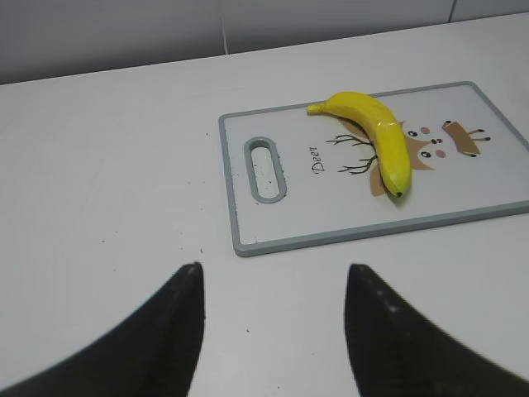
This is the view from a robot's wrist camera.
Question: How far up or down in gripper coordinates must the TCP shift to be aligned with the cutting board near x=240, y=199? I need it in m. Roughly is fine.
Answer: Move 0.11 m down.

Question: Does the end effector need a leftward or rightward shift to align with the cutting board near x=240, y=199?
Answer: Hmm, left.

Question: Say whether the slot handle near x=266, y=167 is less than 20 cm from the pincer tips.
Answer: No

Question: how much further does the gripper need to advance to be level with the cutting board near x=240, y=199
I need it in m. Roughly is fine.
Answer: 0.33 m or so.

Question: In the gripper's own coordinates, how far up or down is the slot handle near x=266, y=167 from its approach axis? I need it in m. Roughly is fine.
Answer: The gripper should go 0.08 m down.

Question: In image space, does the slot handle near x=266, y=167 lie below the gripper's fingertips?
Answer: No.

